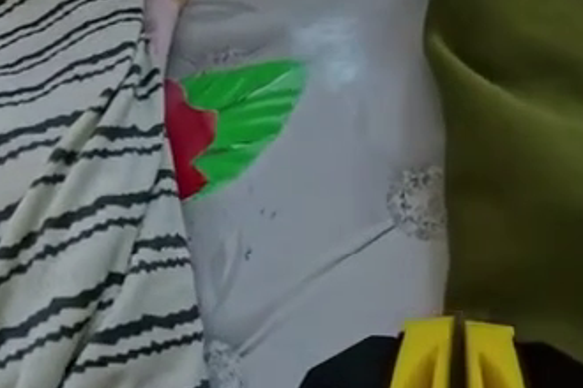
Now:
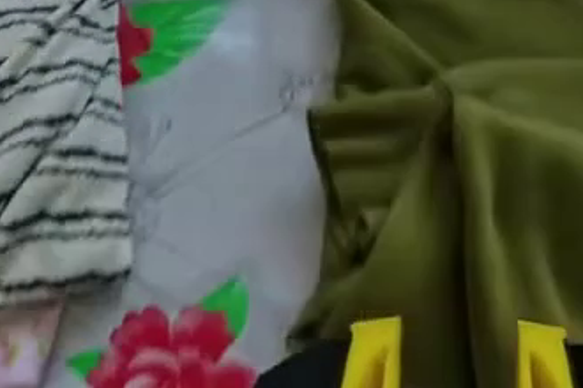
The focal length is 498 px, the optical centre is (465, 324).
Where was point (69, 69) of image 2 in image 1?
[99, 213]
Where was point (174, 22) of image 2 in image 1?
[240, 99]
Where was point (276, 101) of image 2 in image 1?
[384, 208]
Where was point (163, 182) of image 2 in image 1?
[247, 333]
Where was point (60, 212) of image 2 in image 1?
out of view
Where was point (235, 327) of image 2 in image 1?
out of view
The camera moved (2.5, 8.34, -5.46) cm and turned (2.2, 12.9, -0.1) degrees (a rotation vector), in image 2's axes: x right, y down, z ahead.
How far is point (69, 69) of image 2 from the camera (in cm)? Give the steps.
Same point in image 1: (99, 213)
Lens distortion: too large to triangulate
Depth: about 16.9 cm
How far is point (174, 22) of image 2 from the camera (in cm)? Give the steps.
Same point in image 1: (240, 99)
Lens distortion: too large to triangulate
Depth: about 23.8 cm
